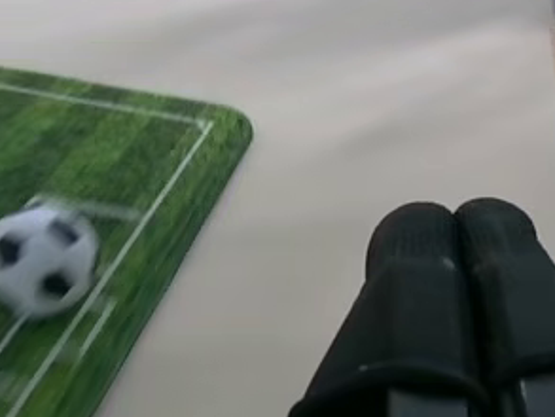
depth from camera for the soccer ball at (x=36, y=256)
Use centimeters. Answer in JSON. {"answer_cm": 17}
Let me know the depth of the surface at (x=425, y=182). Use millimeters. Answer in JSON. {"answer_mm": 215}
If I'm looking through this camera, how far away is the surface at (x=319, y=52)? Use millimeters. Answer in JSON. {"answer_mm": 282}
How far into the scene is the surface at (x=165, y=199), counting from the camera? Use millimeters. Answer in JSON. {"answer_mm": 204}
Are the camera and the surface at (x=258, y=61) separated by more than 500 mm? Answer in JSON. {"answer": false}
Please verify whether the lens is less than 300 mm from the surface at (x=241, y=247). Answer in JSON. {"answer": true}
